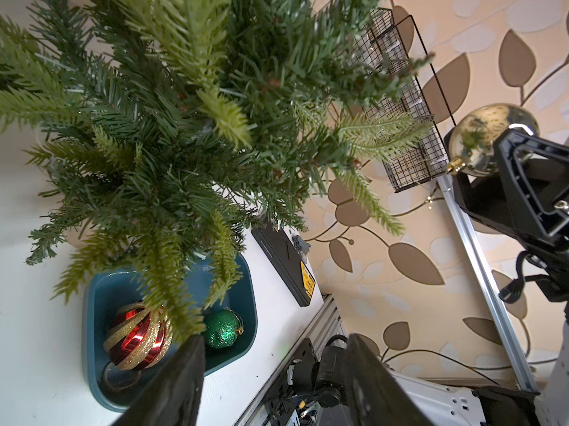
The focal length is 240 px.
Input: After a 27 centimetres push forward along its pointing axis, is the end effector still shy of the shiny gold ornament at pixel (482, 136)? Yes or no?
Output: no
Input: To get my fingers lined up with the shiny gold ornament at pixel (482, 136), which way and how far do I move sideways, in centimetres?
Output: right by 17.8
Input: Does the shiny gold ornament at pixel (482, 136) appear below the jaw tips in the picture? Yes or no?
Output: no
